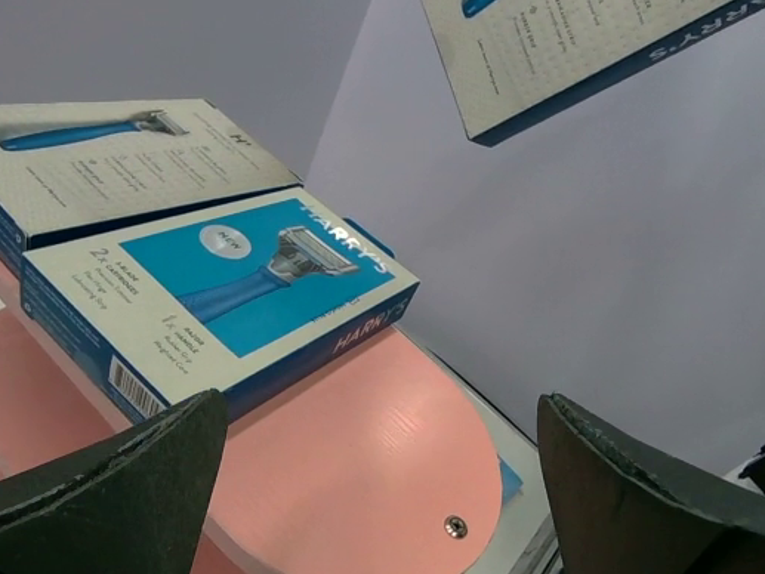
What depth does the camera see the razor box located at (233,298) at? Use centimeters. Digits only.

29.4

